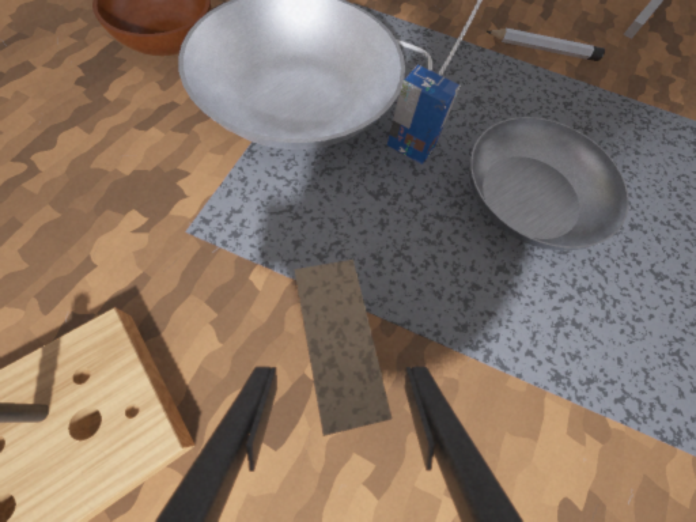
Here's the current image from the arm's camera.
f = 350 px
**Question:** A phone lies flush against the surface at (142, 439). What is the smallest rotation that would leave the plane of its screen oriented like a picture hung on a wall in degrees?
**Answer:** 90°

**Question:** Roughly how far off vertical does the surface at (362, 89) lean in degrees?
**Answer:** 52°

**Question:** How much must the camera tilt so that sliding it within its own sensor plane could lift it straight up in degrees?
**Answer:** 65°

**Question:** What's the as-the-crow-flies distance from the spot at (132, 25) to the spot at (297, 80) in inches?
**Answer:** 6 in

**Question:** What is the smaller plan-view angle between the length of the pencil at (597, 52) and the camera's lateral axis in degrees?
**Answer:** 11°

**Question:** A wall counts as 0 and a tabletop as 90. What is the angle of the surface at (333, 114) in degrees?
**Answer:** 89°

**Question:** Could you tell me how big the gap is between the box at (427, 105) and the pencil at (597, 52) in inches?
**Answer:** 6 in

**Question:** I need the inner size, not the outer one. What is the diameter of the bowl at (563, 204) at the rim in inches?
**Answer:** 4 in

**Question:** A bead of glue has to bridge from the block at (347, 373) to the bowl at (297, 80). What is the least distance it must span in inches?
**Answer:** 3 in

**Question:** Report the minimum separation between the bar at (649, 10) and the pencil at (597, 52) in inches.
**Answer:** 2 in

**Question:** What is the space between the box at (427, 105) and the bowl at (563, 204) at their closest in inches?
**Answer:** 1 in

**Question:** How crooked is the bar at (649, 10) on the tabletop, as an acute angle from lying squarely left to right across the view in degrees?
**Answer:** 49°

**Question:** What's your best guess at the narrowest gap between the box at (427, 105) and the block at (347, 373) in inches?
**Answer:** 5 in

